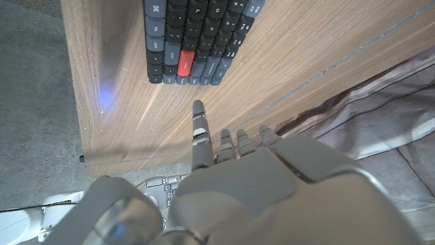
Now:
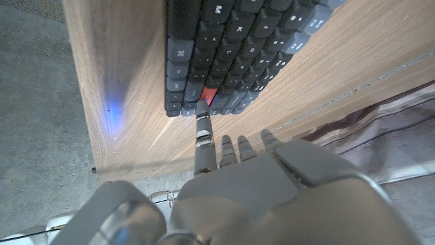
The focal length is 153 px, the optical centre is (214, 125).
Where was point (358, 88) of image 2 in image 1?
[326, 69]
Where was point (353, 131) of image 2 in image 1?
[329, 116]
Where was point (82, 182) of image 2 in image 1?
[69, 174]
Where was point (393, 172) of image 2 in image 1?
[362, 150]
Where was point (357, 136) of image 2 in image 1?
[332, 120]
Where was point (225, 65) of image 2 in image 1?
[197, 25]
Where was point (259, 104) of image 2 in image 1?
[237, 80]
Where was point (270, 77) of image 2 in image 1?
[239, 42]
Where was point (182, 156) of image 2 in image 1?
[170, 142]
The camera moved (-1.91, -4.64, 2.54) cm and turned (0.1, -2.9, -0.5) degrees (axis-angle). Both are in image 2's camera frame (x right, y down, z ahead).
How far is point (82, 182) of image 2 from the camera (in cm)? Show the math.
Match in image 1: (69, 174)
Lens distortion: small, but non-square pixels can throw off triangulation
Estimated depth ≈ 77.3 cm
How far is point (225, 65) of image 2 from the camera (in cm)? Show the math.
Match in image 1: (197, 25)
Lens distortion: small, but non-square pixels can throw off triangulation
Estimated depth ≈ 13.1 cm
